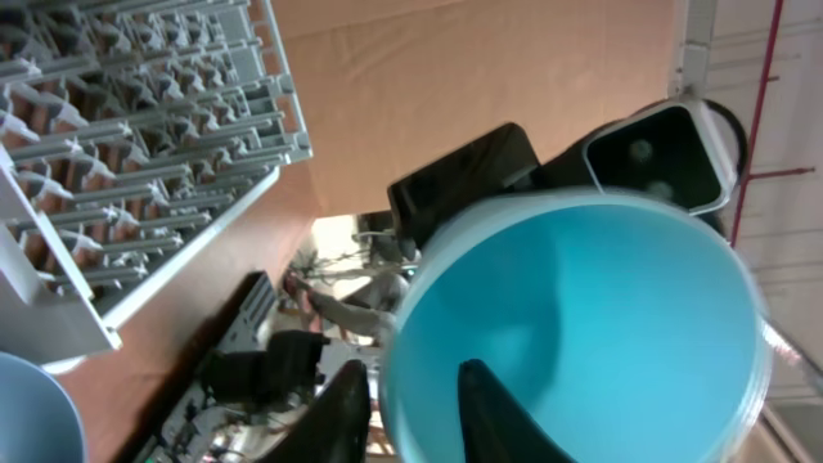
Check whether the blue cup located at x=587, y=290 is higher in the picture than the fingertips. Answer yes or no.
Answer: yes
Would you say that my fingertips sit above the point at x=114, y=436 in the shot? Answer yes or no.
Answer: yes
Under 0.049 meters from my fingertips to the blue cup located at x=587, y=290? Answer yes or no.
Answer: no
